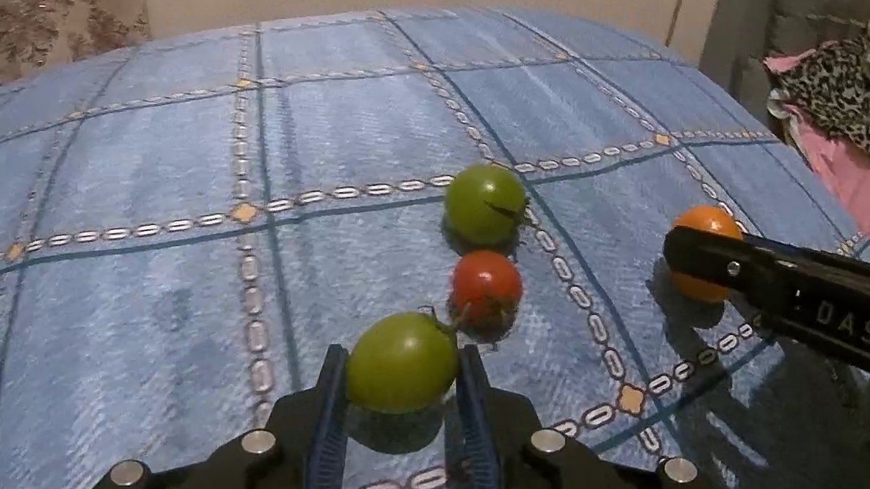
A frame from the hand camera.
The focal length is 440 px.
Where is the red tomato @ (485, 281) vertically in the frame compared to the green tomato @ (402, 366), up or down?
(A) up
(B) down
A
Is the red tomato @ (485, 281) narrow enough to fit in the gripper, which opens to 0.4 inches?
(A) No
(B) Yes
A
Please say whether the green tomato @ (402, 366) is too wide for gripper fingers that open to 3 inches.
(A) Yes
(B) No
B
